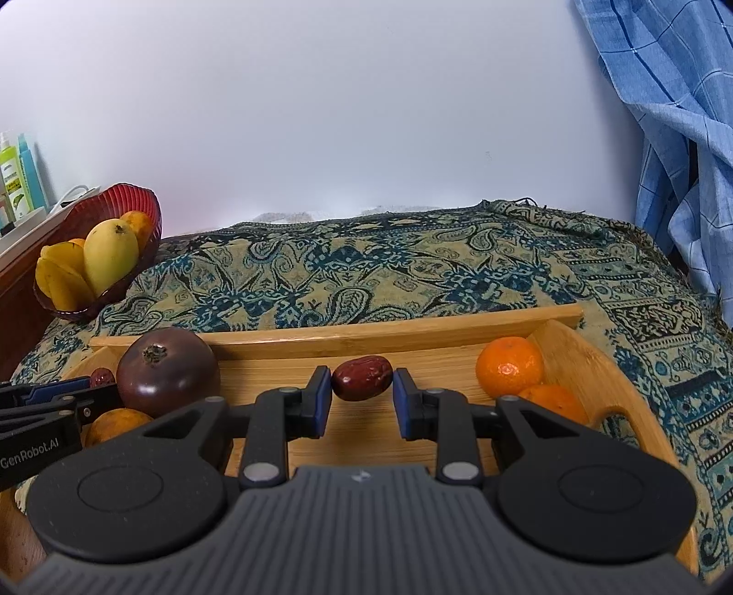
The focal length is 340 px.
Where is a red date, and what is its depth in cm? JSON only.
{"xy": [360, 379], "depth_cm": 14.2}
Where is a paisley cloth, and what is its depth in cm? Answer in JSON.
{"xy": [500, 255], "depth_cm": 31.9}
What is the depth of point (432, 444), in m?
0.157
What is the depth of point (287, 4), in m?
0.351
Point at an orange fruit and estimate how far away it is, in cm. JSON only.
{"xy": [510, 364], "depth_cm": 15.9}
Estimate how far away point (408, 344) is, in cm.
20.7
